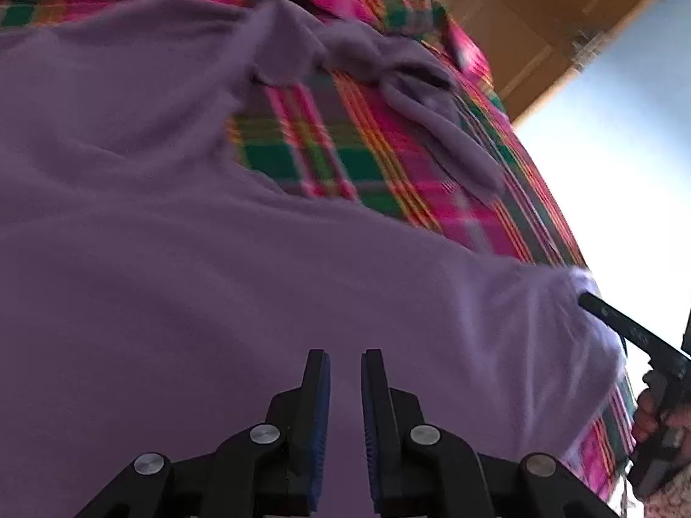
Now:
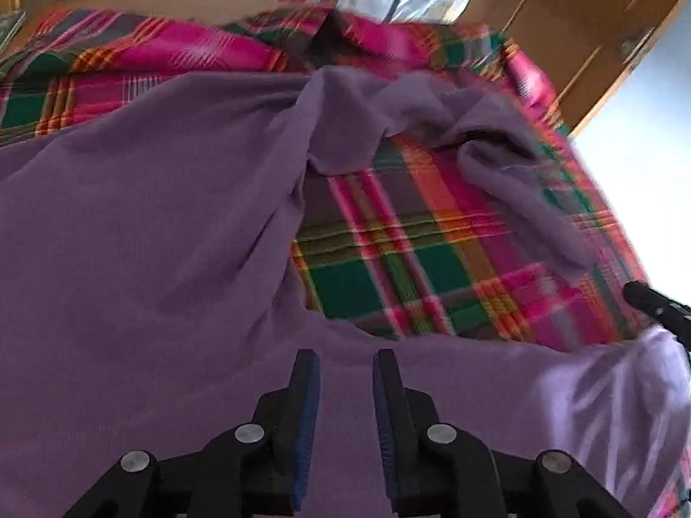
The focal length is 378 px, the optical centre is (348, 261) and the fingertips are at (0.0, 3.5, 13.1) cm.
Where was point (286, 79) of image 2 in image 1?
[243, 11]
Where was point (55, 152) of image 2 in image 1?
[46, 36]
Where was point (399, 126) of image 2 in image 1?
[335, 61]
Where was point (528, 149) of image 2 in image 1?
[447, 82]
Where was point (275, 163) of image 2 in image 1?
[223, 62]
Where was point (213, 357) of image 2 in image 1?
[151, 182]
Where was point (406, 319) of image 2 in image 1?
[321, 190]
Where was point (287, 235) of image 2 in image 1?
[226, 112]
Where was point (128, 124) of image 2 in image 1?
[106, 26]
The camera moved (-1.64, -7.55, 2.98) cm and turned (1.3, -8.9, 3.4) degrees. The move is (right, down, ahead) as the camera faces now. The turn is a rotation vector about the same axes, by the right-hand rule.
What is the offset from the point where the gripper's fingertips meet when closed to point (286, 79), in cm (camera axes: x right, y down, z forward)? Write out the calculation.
Match in image 1: (243, 11)
Lens distortion: too large to triangulate
Estimated depth ≈ 27.5 cm
Right of the camera ≈ -4.9 cm
Down from the camera ≈ -14.6 cm
Offset = (right, down, depth) - fingertips = (-4.9, -14.6, 27.5) - (0.0, 3.5, 13.1) = (-4.9, -18.1, 14.4) cm
Between the fingers? no
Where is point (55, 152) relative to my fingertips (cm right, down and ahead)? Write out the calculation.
Match in image 1: (46, 36)
Lens distortion: too large to triangulate
Estimated depth ≈ 16.6 cm
Right of the camera ≈ -17.3 cm
Down from the camera ≈ -6.5 cm
Offset = (right, down, depth) - fingertips = (-17.3, -6.5, 16.6) - (0.0, 3.5, 13.1) = (-17.3, -10.0, 3.5) cm
Between the fingers? no
